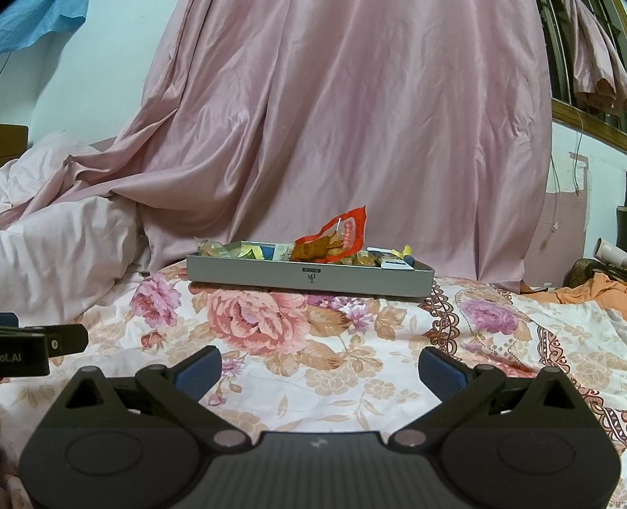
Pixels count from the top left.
Depth-wise, the spot at <315, 420> or the spot at <376, 43>: which comes first? Format: JSON -> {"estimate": "spot at <315, 420>"}
Tell me if the spot at <542, 153> is farther away than the spot at <200, 282>. Format: JSON -> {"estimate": true}
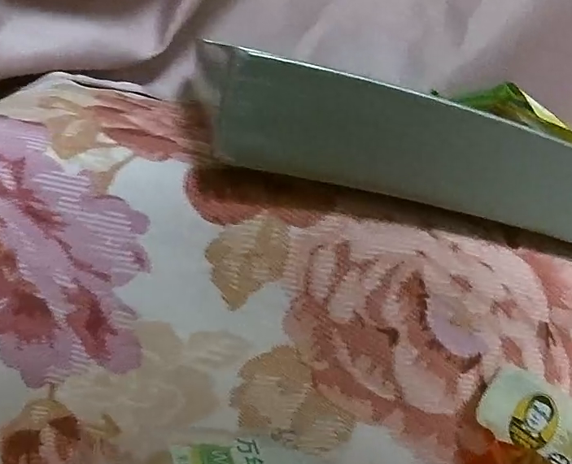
Depth-wise, the spot at <357, 58> or the spot at <28, 152>: which comes first? Format: JSON -> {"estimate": "spot at <28, 152>"}
